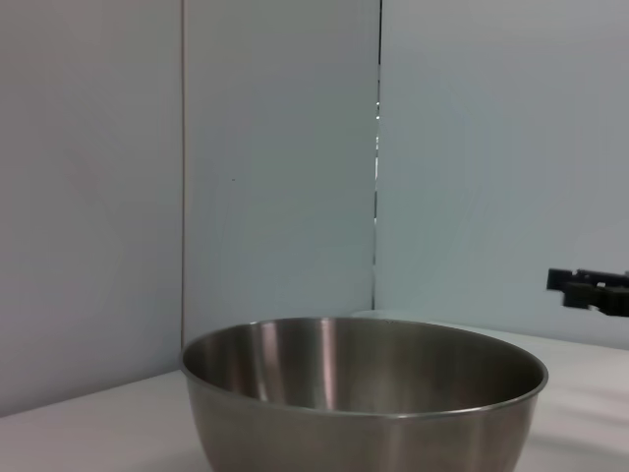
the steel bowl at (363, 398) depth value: 0.433 metres
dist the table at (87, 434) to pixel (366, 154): 0.590 metres
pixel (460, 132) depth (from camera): 0.871 metres
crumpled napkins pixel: Crumpled napkins not found
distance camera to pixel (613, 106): 0.763 metres
